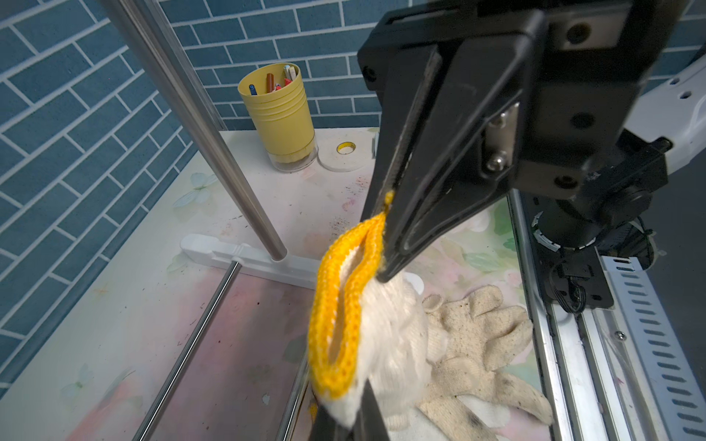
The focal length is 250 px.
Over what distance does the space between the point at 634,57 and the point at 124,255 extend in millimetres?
636

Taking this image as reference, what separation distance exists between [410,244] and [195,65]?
74.3cm

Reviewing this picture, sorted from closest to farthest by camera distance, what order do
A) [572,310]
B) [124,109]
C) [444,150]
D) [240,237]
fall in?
[444,150] → [572,310] → [240,237] → [124,109]

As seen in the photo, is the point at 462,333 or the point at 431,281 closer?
the point at 462,333

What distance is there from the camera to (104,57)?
47.4 centimetres

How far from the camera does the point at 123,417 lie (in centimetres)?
31.0

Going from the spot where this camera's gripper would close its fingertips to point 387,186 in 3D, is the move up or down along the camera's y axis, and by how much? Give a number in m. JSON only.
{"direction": "up", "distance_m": 0.068}

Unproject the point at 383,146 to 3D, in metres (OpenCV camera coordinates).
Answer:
(0.015, -0.032, 0.095)

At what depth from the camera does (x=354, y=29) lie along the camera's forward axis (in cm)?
48.4

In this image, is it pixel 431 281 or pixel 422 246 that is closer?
pixel 422 246

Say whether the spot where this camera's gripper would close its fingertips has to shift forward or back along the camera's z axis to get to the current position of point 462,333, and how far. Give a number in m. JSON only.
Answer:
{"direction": "forward", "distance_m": 0.196}

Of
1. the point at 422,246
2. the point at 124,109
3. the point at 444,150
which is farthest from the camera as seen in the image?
the point at 124,109

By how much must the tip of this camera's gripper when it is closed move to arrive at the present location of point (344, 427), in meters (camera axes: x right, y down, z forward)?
(0.000, -0.005, -0.032)

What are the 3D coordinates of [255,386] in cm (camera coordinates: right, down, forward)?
(-11.1, 17.4, 30.7)

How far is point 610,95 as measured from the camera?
0.07 m

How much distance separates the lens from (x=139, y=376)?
336 mm

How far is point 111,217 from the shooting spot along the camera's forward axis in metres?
0.50

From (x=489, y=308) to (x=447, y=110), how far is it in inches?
11.76

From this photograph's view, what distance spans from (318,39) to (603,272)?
600 millimetres

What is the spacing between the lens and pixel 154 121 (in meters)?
0.57

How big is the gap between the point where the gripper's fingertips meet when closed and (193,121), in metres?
0.18

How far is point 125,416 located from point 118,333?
4.74 inches

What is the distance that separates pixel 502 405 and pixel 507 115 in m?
0.29

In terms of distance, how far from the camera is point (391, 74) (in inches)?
3.82

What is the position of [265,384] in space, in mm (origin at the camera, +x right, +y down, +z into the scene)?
(-99, 172, 307)

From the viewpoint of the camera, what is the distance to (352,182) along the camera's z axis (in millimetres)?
476
